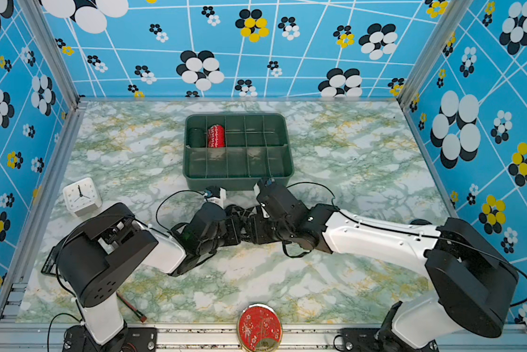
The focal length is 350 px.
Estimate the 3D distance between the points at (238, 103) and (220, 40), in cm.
23.6
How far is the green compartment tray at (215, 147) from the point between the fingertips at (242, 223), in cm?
23.6
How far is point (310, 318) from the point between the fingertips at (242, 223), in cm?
26.9
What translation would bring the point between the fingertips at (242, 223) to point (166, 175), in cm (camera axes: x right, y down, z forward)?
-21.9, -11.2, 10.9
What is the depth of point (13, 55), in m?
0.930
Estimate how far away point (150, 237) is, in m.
0.511
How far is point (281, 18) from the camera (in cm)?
103.2
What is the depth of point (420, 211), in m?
0.959
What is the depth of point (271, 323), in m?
0.747
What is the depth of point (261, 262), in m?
0.870
